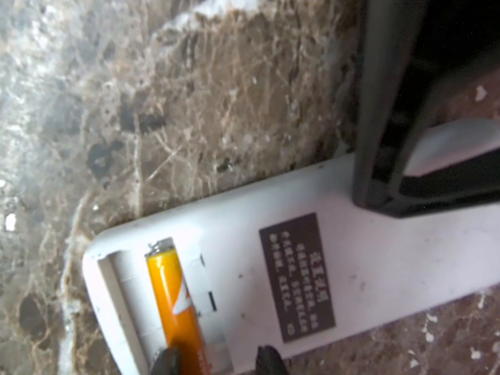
(1) How much should the claw move across and up or down to aim at the label seen at 297,278?
Solution: right by 1.0 inches / up by 0.6 inches
(2) Which side of the fingers is the remote control seen at 392,272 on, and how far over?
Solution: right by 2.2 inches
(3) How much farther forward along the gripper's axis is the label seen at 297,278 than the fingertips?
Solution: 0.6 inches
(4) In the gripper frame, what's the up/down move from the current aim to the remote control seen at 392,272?
Solution: up by 0.6 inches
